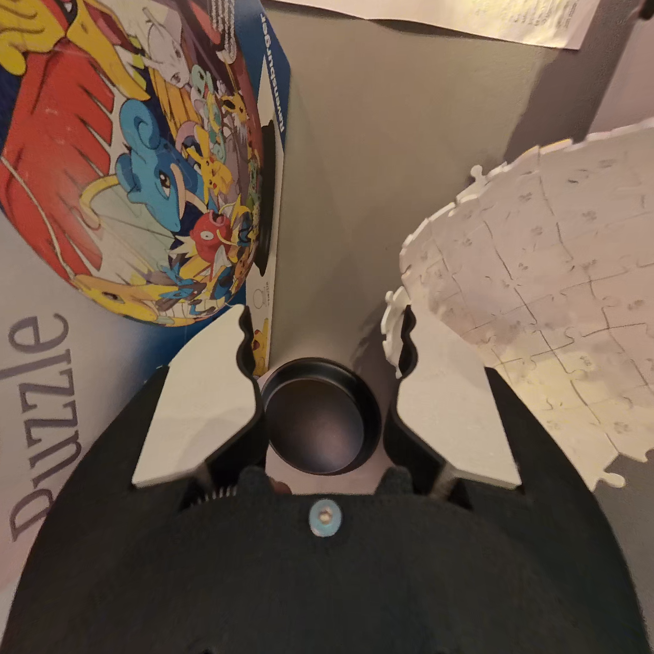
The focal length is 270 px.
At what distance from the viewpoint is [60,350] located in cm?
6.7

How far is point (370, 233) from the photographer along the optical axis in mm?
167

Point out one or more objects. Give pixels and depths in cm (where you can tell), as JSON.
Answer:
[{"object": "black stand ring", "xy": [318, 414]}, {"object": "colourful puzzle box", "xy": [124, 159], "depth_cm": 7.5}]

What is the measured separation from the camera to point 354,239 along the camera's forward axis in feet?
0.558

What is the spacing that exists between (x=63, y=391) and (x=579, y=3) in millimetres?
252

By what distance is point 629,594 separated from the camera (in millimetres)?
44

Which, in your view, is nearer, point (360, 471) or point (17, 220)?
point (17, 220)

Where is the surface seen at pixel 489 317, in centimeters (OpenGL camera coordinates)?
(8.6, 0.5, -14.5)

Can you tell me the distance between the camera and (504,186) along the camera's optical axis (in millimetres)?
99

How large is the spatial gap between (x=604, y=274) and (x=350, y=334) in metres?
0.124

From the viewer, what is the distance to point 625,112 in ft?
0.311

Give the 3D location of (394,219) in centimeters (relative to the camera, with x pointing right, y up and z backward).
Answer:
(4.0, 6.4, -16.2)

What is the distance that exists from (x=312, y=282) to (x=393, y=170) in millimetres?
81

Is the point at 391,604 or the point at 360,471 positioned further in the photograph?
the point at 360,471

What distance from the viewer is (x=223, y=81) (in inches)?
4.22

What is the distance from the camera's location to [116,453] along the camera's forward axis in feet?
0.207

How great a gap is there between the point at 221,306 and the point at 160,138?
0.067m

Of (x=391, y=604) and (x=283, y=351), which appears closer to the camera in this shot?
(x=391, y=604)
